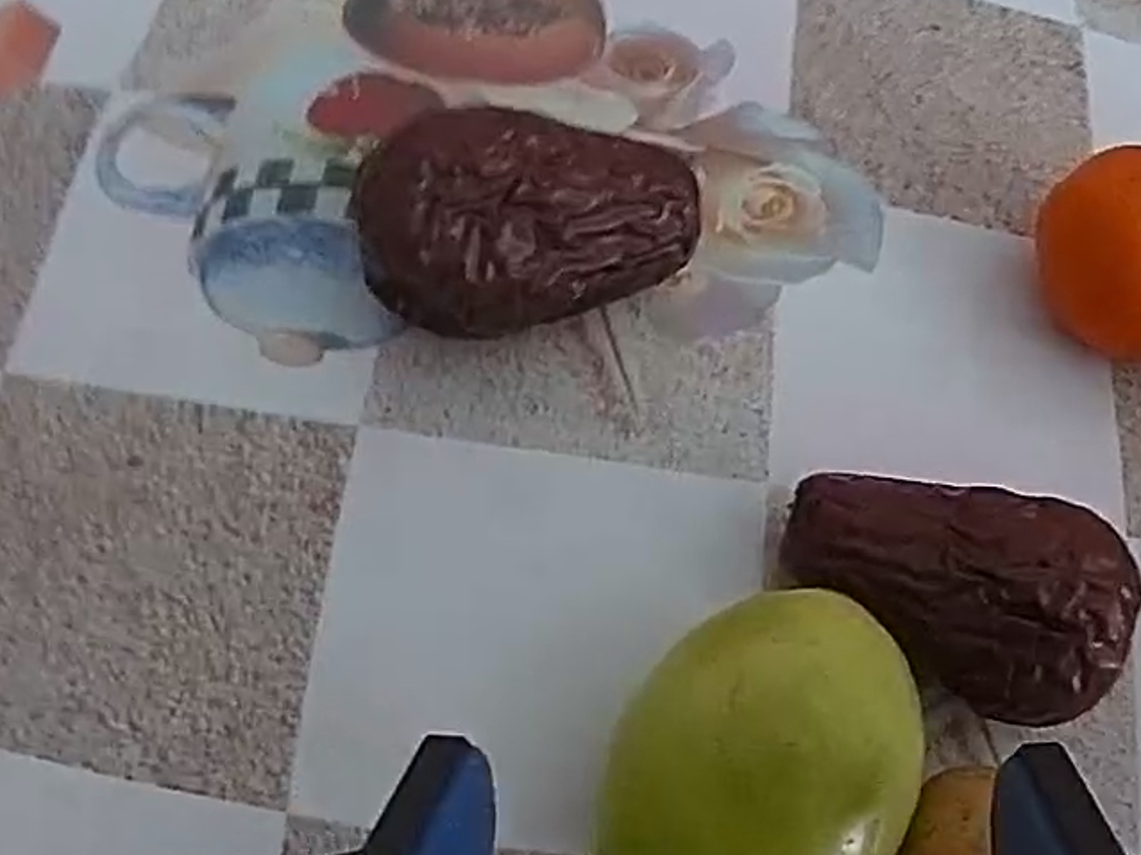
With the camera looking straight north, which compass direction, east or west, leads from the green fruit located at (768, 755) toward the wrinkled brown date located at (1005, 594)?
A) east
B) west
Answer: A) east
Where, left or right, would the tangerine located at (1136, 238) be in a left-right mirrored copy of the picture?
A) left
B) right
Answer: A) left
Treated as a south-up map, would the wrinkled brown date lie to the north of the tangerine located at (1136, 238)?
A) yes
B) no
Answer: A) yes
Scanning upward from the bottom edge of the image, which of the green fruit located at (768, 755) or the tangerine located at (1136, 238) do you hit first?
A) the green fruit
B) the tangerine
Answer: A) the green fruit
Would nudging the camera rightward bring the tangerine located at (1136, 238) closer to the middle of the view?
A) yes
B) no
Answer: A) yes
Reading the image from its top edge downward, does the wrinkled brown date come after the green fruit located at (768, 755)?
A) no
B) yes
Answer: A) no
